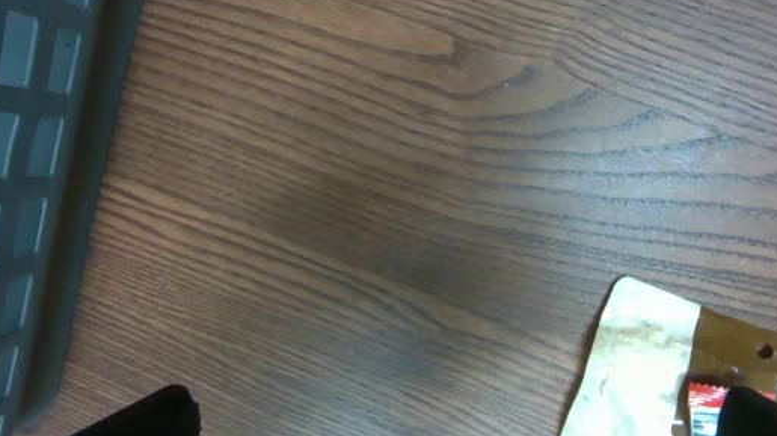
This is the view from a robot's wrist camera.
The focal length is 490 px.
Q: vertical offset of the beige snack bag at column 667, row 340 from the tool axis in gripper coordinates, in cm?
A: Move 7.8 cm down.
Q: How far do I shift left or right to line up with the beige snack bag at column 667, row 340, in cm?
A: Maybe 10.7 cm right.
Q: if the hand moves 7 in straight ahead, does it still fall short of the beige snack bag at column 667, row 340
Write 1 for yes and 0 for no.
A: 0
